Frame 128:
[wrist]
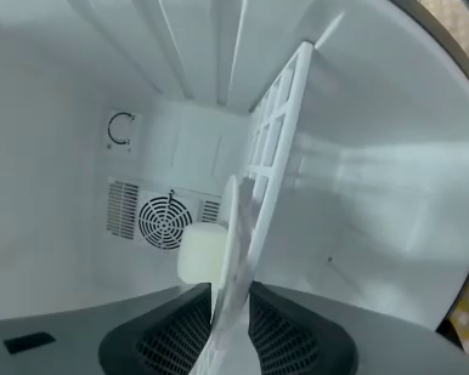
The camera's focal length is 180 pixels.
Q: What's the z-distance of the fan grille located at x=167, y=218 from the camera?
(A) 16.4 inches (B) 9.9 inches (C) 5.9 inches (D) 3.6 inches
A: B
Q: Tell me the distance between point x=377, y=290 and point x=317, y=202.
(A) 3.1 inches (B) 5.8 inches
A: B
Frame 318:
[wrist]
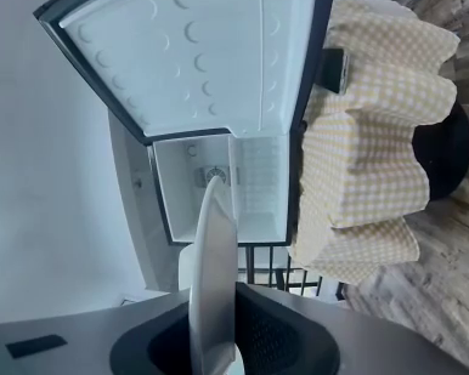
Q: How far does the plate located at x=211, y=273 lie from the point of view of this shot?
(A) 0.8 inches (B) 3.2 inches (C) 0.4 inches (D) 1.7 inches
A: B
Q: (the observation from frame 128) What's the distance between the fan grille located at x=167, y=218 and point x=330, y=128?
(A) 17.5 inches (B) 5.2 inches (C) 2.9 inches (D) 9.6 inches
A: D
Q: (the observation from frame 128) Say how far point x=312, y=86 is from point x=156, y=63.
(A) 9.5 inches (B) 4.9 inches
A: B
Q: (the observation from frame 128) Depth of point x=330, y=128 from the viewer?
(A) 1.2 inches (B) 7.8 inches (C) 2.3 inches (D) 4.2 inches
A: B
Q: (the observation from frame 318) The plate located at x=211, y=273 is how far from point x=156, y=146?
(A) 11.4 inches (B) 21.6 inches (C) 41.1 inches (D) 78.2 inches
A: B
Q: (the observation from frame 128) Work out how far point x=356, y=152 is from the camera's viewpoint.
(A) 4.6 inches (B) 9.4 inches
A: B
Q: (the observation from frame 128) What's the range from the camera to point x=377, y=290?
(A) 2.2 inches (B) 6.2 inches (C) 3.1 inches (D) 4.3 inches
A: B
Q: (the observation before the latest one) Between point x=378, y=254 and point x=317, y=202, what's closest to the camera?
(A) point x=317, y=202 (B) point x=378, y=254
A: B
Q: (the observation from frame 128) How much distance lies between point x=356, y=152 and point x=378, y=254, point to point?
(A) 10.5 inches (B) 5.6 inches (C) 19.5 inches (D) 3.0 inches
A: B
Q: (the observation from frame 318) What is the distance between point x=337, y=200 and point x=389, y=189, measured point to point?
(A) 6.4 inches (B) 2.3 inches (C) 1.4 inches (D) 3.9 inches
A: D
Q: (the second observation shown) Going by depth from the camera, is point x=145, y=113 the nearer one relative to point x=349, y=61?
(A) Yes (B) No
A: B
